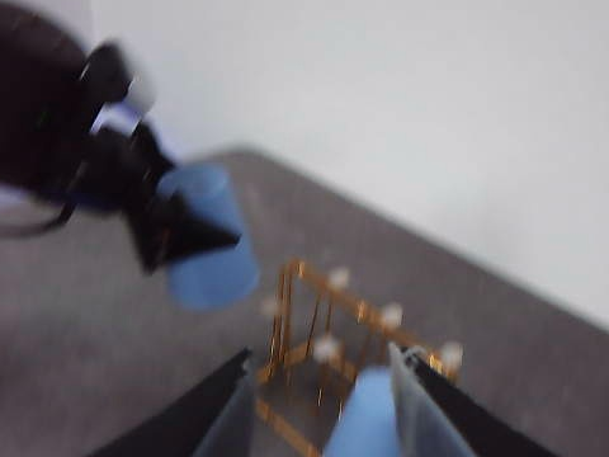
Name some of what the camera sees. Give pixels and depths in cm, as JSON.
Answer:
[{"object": "rack", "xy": [301, 316], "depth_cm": 80.5}]

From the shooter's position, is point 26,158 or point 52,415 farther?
point 52,415

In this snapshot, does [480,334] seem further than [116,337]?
Yes

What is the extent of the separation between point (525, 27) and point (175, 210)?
0.595 metres

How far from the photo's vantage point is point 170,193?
0.417 m

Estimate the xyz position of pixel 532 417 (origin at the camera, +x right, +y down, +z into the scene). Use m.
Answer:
(0.279, 0.232, 0.683)

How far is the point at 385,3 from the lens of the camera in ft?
2.990

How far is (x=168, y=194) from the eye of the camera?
41.5 cm

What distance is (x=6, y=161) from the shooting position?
0.360 metres

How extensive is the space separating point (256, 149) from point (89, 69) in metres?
0.902

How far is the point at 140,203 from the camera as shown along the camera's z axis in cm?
40.7

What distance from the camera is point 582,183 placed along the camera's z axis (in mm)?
799

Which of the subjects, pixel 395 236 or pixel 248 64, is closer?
pixel 395 236

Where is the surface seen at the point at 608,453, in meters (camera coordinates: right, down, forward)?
(0.356, 0.264, 0.646)

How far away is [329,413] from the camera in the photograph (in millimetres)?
663

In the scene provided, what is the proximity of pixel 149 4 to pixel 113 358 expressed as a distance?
889 millimetres

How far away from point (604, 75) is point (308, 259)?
1.612 ft

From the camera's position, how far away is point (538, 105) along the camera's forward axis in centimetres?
80.2
